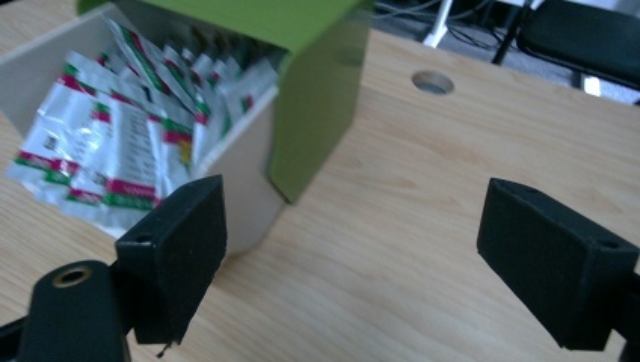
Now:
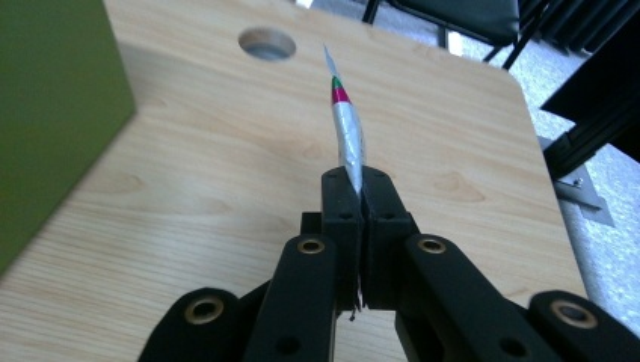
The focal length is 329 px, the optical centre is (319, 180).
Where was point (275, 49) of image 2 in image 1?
[435, 86]
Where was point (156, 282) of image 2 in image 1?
[375, 219]
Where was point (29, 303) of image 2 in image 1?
[312, 215]
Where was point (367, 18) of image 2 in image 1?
[496, 62]
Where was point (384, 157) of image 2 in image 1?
[527, 170]
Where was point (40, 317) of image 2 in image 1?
[318, 223]
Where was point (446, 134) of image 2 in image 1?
[584, 159]
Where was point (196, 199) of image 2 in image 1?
[394, 177]
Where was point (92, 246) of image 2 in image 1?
[338, 193]
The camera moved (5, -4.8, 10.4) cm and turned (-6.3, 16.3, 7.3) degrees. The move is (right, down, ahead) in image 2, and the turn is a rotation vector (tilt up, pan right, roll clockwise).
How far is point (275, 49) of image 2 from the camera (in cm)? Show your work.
Same point in image 1: (435, 86)
Lens distortion: small
Without the rotation = (435, 86) rotated by (6.3, -16.3, -7.3) degrees = (325, 43)
Parallax in x = 325 − 275 = 50 px
Pixels from centre = 325 − 319 = 6 px
Depth = (focal length × move right − pixels from centre × move ahead) / parallax = (329 × 5 − 6 × 10.4) / 50 = (1645 − 62.4) / 50 = 1582.6 / 50 = 31.7 cm
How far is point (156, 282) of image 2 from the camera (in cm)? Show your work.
Same point in image 1: (375, 219)
Lens distortion: small
Without the rotation = (375, 219) rotated by (6.3, -16.3, -7.3) degrees = (283, 181)
Parallax in x = 283 − 156 = 127 px
Pixels from centre = 283 − 319 = -36 px
Depth = (focal length × move right − pixels from centre × move ahead) / parallax = (329 × 5 − (-36) × 10.4) / 127 = (1645 − (-374.4)) / 127 = 2019.4 / 127 = 15.9 cm
